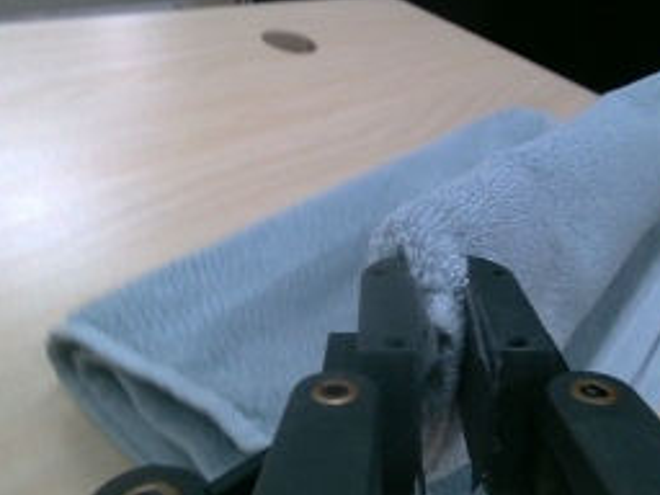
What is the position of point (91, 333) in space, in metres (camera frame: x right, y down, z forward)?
(-0.081, 0.030, 0.196)

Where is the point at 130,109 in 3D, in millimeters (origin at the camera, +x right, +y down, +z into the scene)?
(-123, -86, 361)

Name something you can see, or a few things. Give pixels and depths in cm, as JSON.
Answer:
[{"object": "terry cloth", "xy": [553, 202], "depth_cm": 17.0}]

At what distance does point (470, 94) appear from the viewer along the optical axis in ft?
1.650

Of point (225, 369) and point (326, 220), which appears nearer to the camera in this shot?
point (225, 369)

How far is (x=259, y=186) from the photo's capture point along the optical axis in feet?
1.061

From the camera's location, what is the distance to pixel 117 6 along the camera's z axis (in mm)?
1629

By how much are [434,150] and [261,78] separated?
167 mm

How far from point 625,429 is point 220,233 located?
9.64 inches

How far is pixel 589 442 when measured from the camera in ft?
0.189

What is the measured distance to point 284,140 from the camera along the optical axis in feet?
1.215

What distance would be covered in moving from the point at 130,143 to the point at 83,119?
34mm

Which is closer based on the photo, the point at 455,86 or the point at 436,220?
the point at 436,220

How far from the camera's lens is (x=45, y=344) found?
0.712 ft

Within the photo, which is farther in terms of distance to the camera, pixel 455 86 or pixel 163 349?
pixel 455 86

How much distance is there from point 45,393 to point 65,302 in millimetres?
44

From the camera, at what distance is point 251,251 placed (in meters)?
0.242

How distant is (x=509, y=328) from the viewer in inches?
3.18
